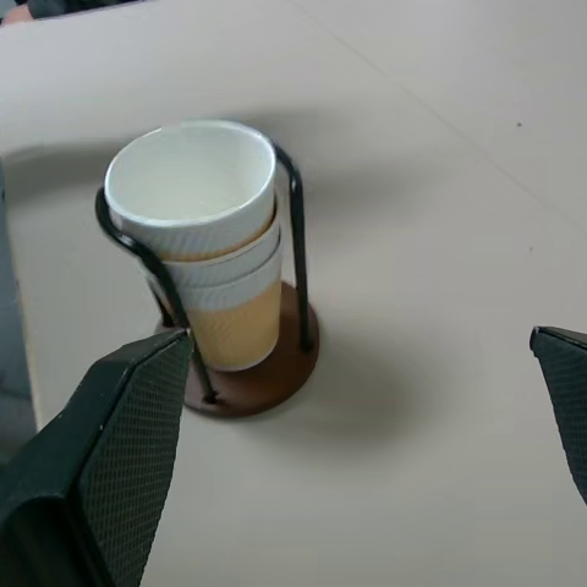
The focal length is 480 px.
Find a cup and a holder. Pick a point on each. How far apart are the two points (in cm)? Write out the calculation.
Cup: pixel (188, 188), depth ≈ 21.5 cm
Holder: pixel (248, 391), depth ≈ 27.6 cm
Offset across the image ≈ 10.5 cm
Depth offset = 27.6 − 21.5 = 6.1 cm
Distance = √(offset across the image² + depth offset²) = √(10.5² + 6.1²) = 12.1 cm
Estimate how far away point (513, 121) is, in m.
0.458
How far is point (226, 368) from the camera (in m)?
0.275
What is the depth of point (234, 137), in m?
0.216
